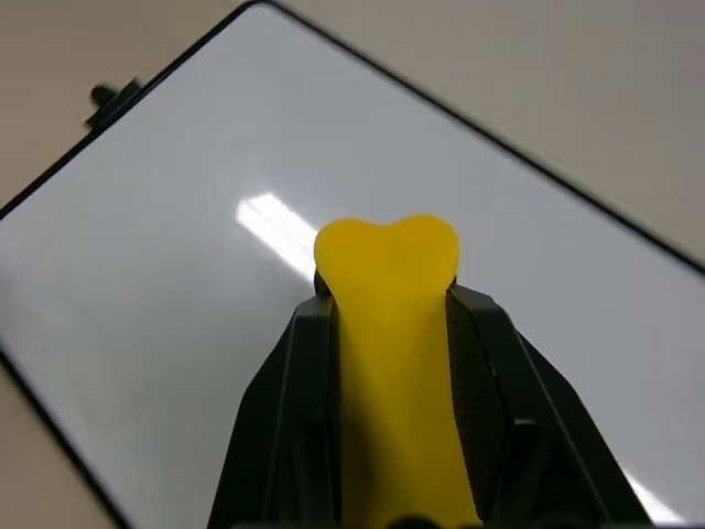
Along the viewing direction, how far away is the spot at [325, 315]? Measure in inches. About 3.2 in
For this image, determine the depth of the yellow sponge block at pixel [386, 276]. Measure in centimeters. About 9.7 cm
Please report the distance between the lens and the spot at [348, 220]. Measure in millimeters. About 102 mm
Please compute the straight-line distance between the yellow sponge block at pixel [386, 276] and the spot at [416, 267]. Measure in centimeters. About 0.7 cm
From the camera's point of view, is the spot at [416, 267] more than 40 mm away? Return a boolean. True
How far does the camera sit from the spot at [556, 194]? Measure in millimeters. About 170 mm
